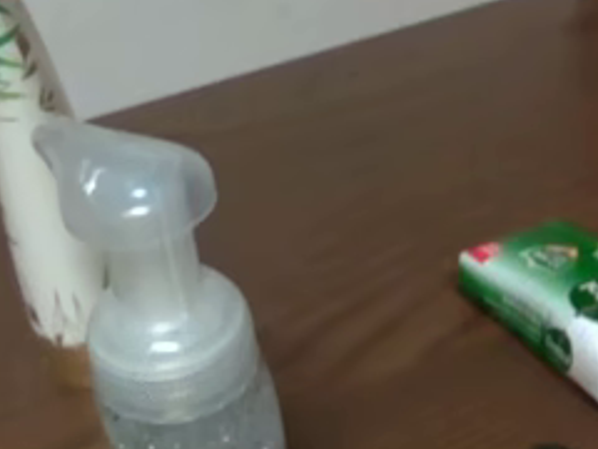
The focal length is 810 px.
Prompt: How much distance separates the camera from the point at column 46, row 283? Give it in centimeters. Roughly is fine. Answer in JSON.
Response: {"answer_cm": 33}

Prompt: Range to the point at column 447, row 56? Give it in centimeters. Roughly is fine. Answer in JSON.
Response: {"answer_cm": 64}

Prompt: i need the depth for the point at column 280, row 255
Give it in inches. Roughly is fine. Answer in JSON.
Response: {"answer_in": 17}

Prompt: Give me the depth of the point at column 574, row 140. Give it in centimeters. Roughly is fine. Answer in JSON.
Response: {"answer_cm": 51}

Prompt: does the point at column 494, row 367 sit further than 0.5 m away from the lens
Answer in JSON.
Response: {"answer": false}

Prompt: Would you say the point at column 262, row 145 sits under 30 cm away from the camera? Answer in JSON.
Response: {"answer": false}

